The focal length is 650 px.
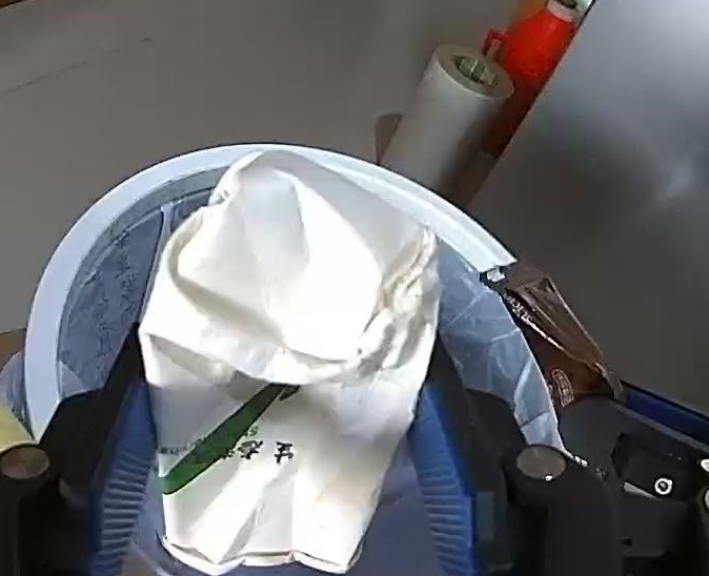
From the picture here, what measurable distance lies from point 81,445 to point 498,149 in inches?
39.76

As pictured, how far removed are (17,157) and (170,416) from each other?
34.35 inches

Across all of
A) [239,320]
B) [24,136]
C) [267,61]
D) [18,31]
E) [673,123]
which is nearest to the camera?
[239,320]

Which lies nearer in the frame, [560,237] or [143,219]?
[143,219]

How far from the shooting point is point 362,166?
33.2 centimetres

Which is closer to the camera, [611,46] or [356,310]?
[356,310]

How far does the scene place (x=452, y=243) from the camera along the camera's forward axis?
337 mm

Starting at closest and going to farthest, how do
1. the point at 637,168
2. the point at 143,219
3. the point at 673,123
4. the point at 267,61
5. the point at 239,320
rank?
1. the point at 239,320
2. the point at 143,219
3. the point at 673,123
4. the point at 637,168
5. the point at 267,61

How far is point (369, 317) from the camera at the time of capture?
95 mm

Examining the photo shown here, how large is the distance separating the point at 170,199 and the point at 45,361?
0.348 ft

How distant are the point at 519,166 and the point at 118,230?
0.577 meters

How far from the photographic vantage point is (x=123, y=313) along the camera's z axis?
0.298 metres

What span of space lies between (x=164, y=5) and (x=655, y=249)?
3.357 feet

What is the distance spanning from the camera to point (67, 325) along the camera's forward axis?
22.9 centimetres

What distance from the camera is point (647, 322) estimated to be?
743 millimetres

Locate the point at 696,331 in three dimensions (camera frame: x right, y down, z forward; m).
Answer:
(0.413, 0.068, 0.706)

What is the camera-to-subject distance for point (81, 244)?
0.240m

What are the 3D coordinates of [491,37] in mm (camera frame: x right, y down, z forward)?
(254, -436, 1075)

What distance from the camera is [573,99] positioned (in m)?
0.659

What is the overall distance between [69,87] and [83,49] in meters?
0.116

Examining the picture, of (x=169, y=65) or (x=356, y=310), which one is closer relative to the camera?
(x=356, y=310)

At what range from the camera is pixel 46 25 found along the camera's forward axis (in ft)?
3.317

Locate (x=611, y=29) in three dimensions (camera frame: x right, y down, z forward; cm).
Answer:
(27.3, -25.2, 59.1)
